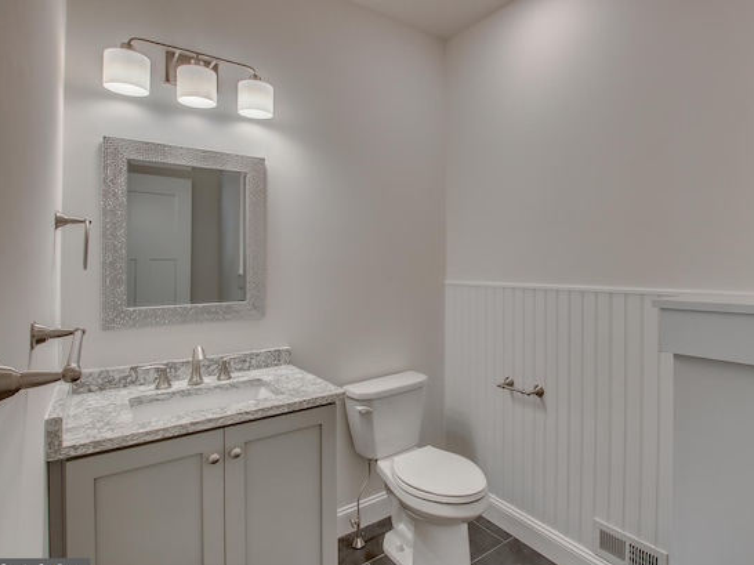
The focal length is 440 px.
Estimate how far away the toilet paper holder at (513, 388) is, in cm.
213.7
